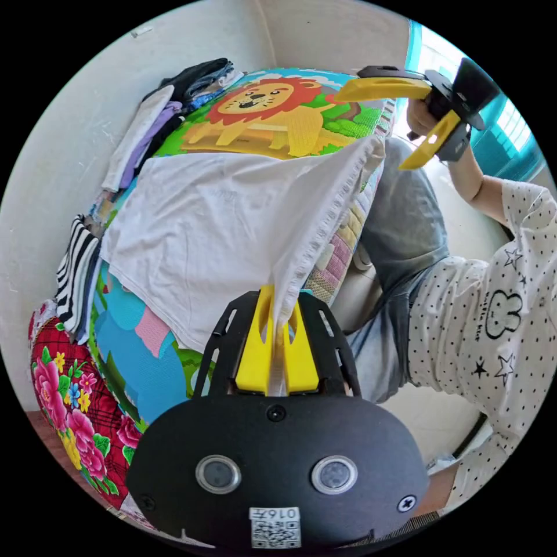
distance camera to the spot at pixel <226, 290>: 26 centimeters.
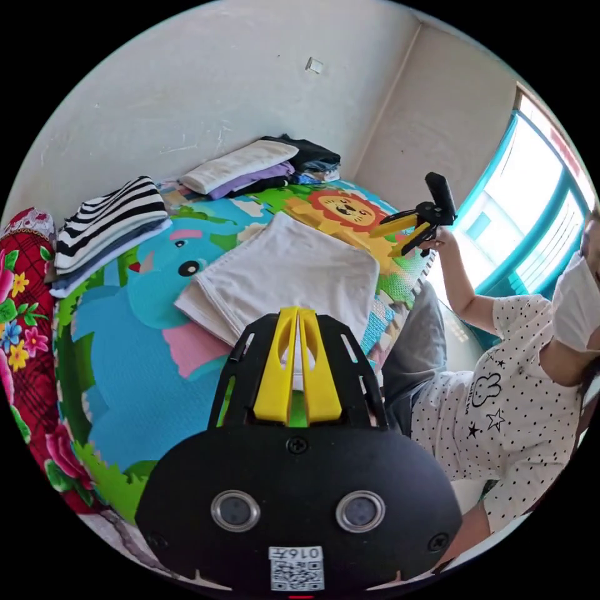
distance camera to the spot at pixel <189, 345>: 26 centimeters.
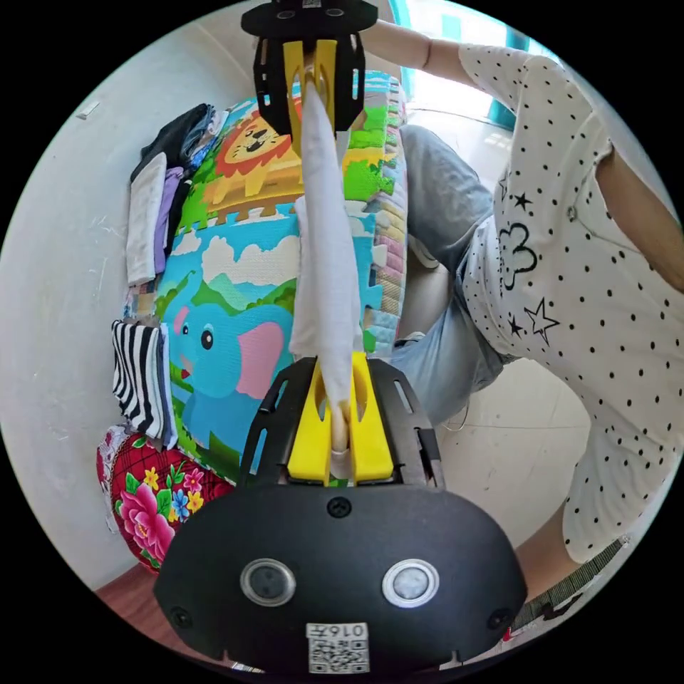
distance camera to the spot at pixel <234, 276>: 43 centimeters.
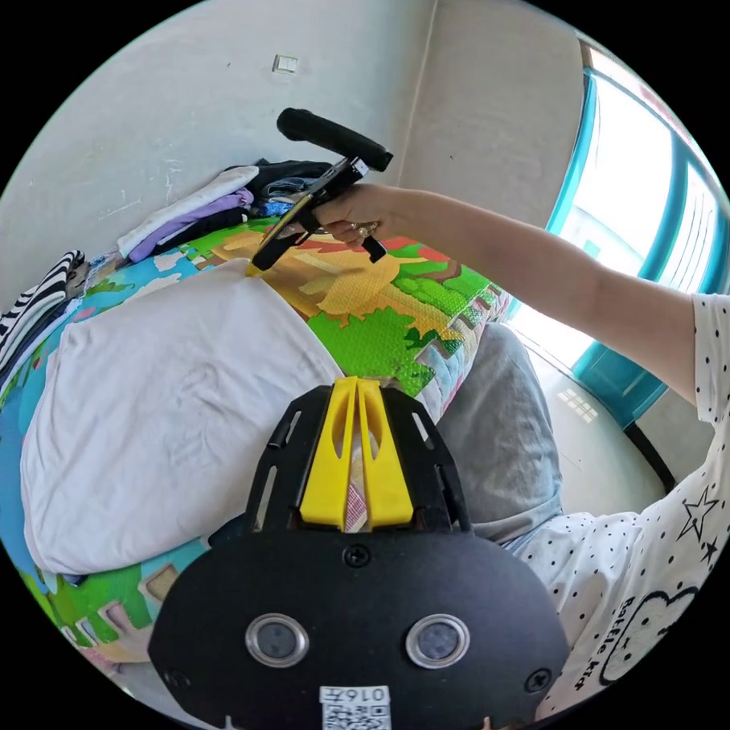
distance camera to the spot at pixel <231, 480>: 13 centimeters.
